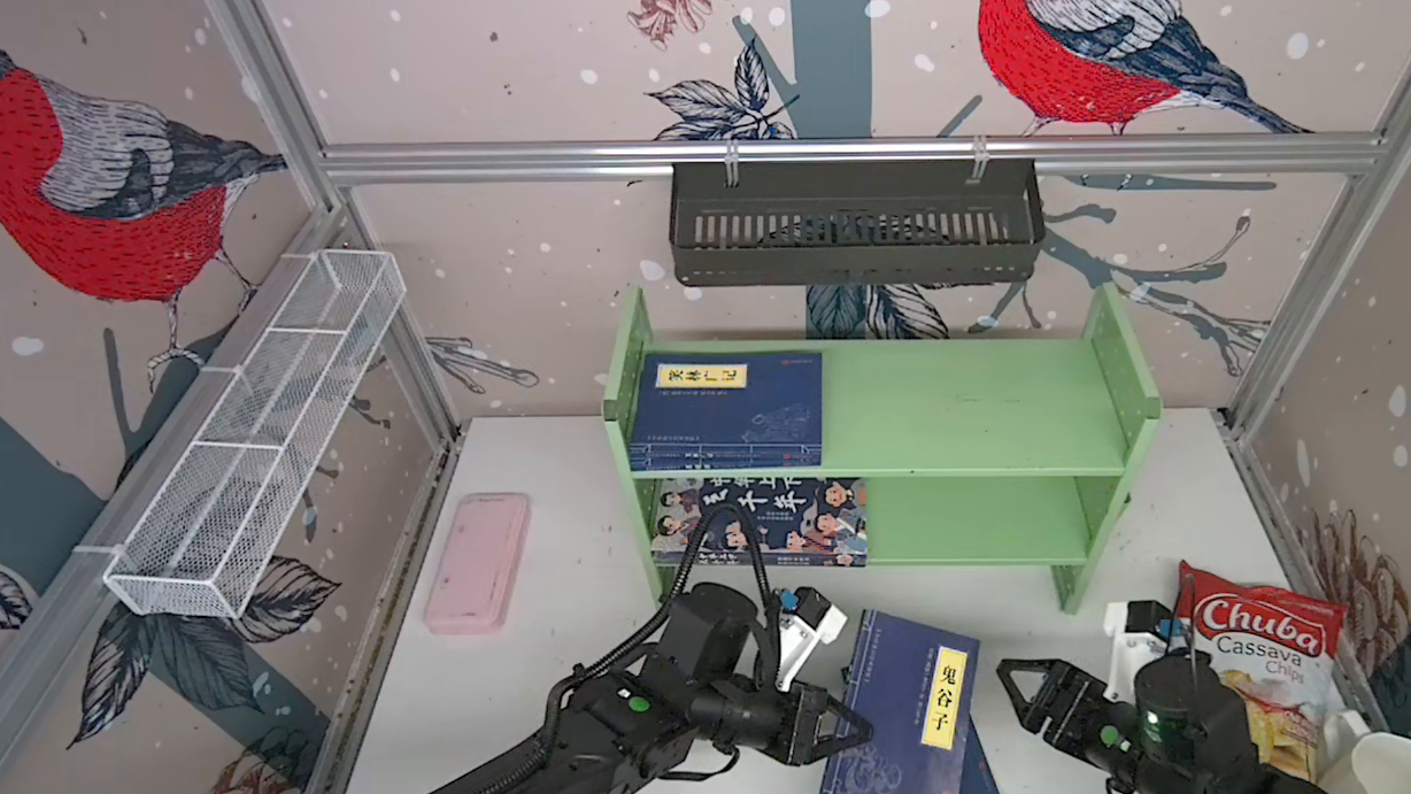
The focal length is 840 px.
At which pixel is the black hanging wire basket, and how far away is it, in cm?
(761, 224), 107.7 cm
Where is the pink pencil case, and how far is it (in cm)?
(485, 538), 107.1 cm
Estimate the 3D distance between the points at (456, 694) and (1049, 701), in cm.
65.9
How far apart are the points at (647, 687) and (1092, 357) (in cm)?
59.1
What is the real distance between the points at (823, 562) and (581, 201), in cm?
52.8
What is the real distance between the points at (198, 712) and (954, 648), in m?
0.71
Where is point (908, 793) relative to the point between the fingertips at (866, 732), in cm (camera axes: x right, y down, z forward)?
3.6, 5.2, -1.1
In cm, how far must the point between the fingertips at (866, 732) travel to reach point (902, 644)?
8.7
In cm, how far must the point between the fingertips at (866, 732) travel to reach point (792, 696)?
10.6
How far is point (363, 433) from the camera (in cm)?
107.4
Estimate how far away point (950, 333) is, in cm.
117.8
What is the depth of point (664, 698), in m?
0.65
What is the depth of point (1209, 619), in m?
0.95
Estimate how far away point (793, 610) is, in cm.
73.3
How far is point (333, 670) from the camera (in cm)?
100.2
